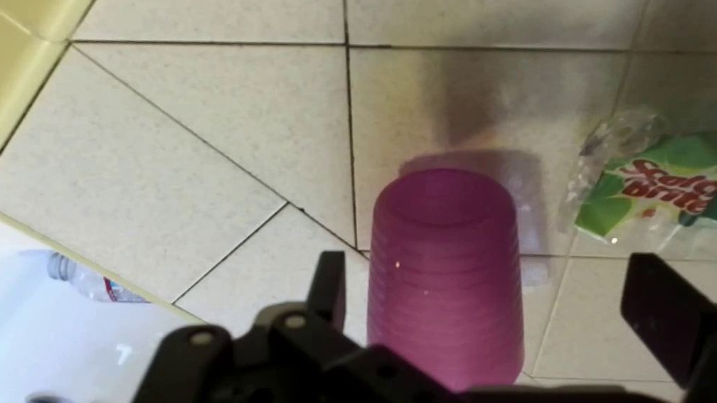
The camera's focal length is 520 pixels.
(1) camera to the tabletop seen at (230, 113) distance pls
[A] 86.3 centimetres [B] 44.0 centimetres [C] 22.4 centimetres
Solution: C
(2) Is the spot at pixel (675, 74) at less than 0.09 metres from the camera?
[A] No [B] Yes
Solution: A
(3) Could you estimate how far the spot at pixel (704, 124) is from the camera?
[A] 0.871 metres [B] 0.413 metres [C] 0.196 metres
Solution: C
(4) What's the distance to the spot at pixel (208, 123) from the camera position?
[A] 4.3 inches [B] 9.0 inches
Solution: B
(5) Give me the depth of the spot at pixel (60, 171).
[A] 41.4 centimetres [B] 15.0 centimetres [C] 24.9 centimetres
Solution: C
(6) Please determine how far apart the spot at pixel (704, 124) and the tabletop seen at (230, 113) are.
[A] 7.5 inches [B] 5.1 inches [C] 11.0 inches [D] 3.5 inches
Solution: A
